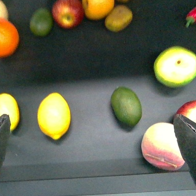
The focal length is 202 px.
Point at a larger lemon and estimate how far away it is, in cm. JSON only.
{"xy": [54, 115], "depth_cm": 38.7}
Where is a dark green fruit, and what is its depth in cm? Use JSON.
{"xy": [126, 104], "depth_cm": 39.4}
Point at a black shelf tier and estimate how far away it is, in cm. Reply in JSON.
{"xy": [90, 70], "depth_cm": 48.7}
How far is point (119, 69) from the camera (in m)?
0.480
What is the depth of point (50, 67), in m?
0.501
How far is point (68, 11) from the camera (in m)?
0.499
